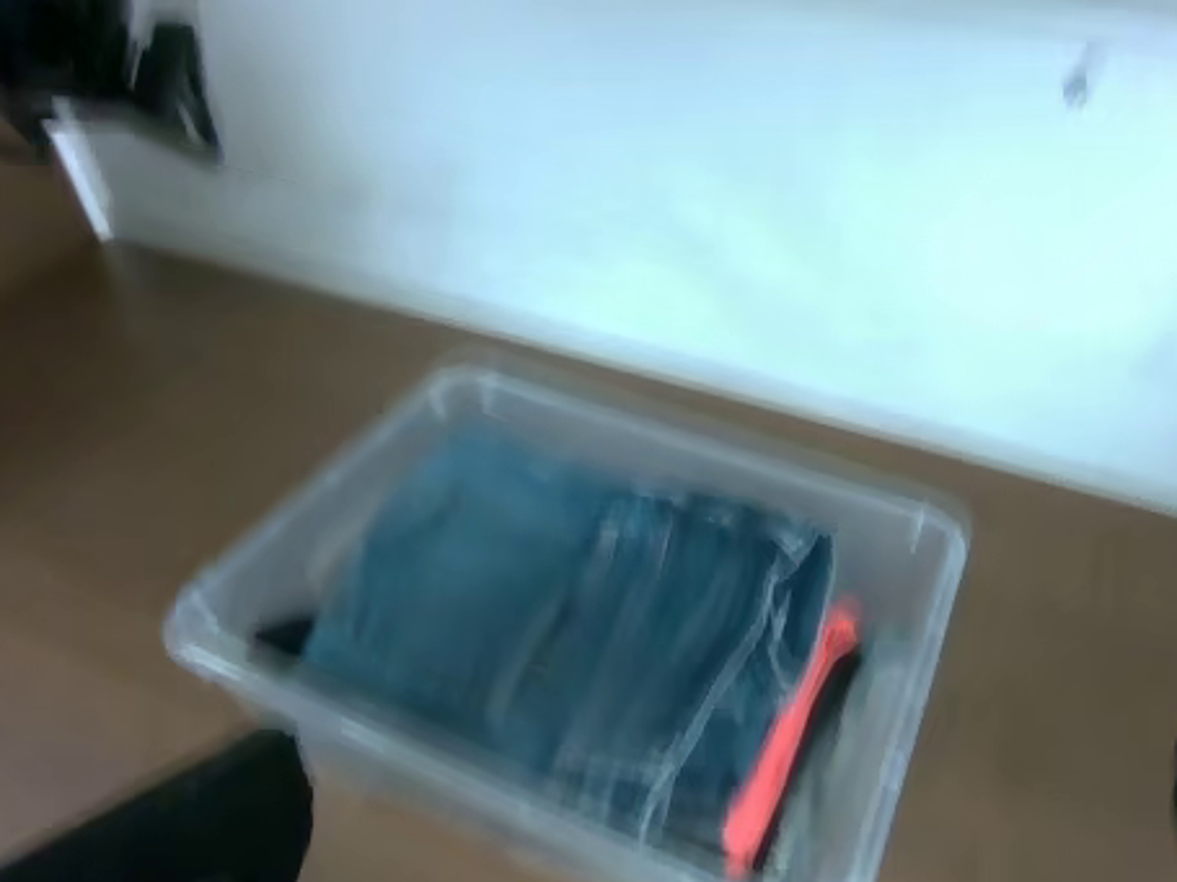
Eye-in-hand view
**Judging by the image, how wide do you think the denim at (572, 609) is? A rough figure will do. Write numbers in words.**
twenty-eight centimetres

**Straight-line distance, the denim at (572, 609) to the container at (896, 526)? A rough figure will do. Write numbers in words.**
twenty-one centimetres

